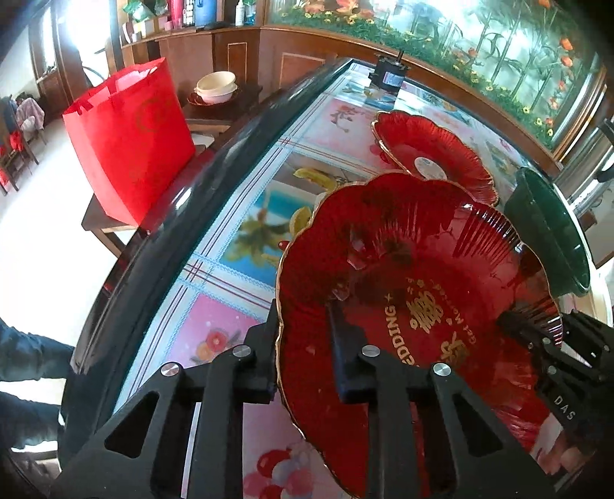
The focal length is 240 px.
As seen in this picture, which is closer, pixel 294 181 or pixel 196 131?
pixel 294 181

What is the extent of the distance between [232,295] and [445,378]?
116 millimetres

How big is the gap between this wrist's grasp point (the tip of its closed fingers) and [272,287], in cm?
2.4

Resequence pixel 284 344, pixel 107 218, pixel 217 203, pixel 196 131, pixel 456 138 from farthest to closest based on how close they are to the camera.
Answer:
1. pixel 196 131
2. pixel 107 218
3. pixel 456 138
4. pixel 217 203
5. pixel 284 344

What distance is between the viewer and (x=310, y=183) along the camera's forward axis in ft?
0.604

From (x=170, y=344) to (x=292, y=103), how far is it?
27.3 cm

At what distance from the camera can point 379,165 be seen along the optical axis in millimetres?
210

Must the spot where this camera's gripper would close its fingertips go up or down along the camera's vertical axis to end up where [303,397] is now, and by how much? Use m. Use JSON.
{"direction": "down", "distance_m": 0.025}

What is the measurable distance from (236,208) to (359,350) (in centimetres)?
12.7

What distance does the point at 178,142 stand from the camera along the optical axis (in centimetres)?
42.8

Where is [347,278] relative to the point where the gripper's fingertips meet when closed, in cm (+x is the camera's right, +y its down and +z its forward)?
(2.5, -1.9, 0.5)

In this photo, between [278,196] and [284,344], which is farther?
[278,196]

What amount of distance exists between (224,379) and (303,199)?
0.139 m

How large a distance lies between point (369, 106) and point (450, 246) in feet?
0.782

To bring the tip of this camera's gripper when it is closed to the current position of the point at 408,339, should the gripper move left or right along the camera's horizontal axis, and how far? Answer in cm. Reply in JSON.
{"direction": "right", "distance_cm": 6.2}

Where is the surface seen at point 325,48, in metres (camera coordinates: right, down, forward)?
(0.103, -0.954, 0.810)

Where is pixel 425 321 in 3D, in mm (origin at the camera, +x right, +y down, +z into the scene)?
(76, 44, 131)

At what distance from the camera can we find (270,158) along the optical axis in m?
0.193

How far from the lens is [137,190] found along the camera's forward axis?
0.371 metres

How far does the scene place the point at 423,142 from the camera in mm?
238

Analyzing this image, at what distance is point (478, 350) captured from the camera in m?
0.123

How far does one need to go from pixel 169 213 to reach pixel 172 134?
36.5 cm

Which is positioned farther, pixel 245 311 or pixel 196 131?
pixel 196 131

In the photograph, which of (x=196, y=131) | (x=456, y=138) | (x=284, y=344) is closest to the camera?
(x=284, y=344)

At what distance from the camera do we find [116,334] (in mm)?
103

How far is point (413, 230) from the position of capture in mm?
149

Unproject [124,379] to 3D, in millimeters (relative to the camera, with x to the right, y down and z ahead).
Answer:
(-106, 75, 94)
